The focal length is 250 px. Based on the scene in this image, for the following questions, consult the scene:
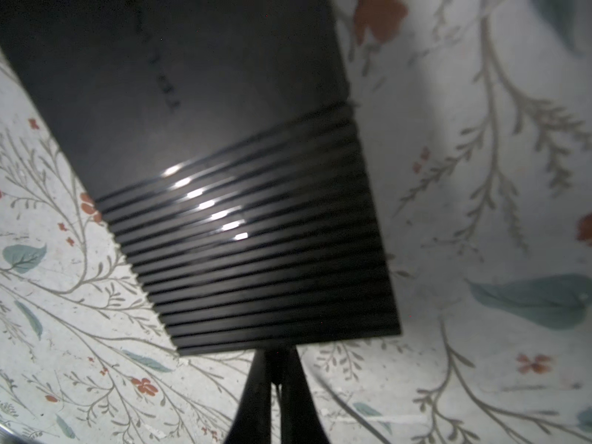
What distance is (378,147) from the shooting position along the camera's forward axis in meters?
0.070

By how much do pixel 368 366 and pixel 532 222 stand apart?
0.237 ft

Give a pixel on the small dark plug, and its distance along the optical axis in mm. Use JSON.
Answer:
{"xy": [276, 356], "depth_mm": 84}

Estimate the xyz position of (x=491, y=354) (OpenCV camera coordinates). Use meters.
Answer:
(0.068, 0.043, 0.094)

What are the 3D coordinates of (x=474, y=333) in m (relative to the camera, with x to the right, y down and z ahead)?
(0.060, 0.036, 0.091)

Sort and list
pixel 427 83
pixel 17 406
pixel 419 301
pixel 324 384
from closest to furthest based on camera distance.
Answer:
pixel 427 83, pixel 419 301, pixel 324 384, pixel 17 406

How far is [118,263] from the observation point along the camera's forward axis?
0.334 feet

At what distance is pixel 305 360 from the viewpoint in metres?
0.109

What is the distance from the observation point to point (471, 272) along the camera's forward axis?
0.268 feet

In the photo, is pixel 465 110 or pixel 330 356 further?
pixel 330 356

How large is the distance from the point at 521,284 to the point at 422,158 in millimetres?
49

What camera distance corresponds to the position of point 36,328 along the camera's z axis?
13.1 cm

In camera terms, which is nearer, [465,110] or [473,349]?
[465,110]

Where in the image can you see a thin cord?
[342, 404]

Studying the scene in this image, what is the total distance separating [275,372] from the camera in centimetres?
8.0

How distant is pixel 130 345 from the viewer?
0.405 ft

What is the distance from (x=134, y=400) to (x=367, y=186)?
7.06 inches

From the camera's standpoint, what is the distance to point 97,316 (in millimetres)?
118

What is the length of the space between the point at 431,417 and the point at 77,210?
16.7cm

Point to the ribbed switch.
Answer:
(242,246)
